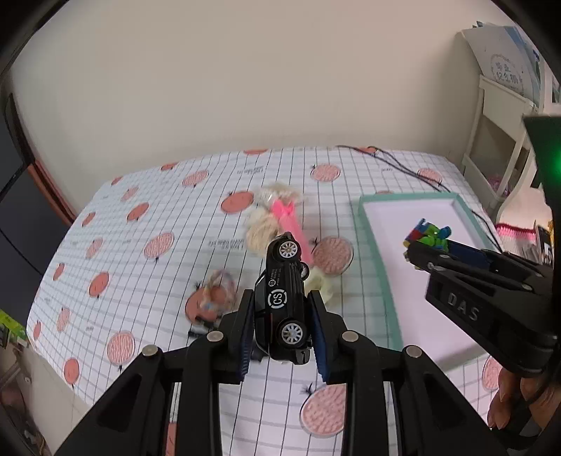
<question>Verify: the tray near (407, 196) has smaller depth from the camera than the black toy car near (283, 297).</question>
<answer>no</answer>
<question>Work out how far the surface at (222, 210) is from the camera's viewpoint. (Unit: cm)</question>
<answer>Somewhere near 42.2 centimeters.</answer>
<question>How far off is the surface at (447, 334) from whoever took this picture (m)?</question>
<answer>Approximately 0.206 meters.</answer>
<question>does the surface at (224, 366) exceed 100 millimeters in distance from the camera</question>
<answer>no</answer>
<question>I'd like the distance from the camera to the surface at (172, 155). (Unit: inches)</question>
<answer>Its depth is about 24.0 inches.</answer>
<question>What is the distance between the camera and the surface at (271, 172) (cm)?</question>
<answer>It's roughly 48.3 centimeters from the lens.</answer>
